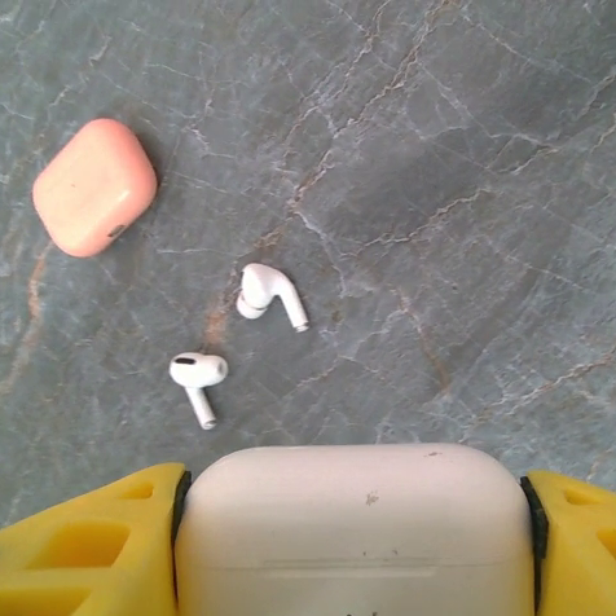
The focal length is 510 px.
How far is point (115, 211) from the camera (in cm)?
21.4
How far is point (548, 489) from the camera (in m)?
0.081
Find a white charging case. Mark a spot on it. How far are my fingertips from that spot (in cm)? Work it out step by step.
Where the fingertips would meet: at (367, 496), depth ≈ 9.3 cm
White charging case: at (413, 531), depth ≈ 7.1 cm
Ahead = object depth − fingertip depth = 7.1 − 9.3 = -2.2 cm
Right of the fingertips ≈ 0.6 cm
Down from the fingertips ≈ -0.4 cm
Total distance = √(ahead² + right² + down²) = √((-2.2)² + 0.6² + (-0.4)²) = 2.3 cm
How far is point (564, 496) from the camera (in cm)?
7.9
